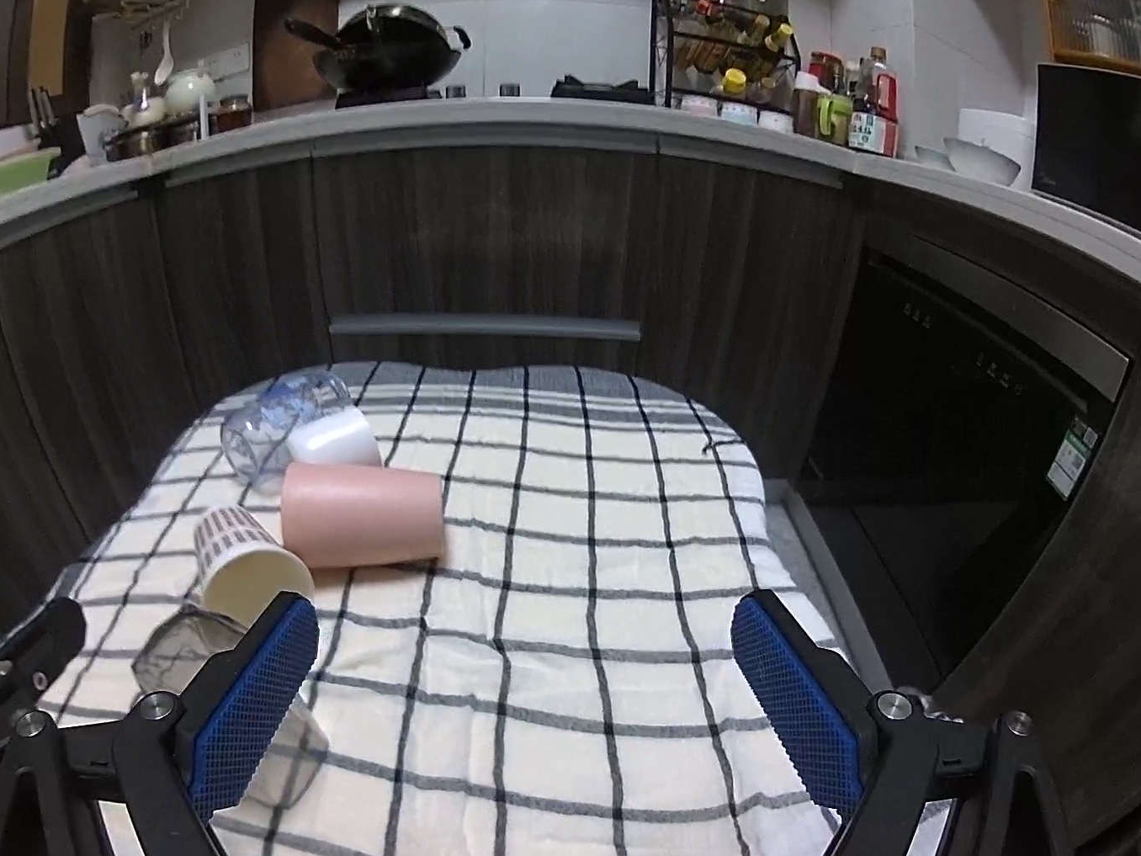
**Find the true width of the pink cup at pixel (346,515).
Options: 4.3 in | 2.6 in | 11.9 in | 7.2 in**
2.6 in

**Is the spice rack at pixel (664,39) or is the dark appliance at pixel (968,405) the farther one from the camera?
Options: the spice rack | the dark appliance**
the spice rack

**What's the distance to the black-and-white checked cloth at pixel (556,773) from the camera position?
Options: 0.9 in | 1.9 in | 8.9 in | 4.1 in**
8.9 in

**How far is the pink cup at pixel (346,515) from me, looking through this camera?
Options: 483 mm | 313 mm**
313 mm

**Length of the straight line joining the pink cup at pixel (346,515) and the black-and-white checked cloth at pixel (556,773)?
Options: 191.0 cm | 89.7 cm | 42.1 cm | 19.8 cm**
19.8 cm

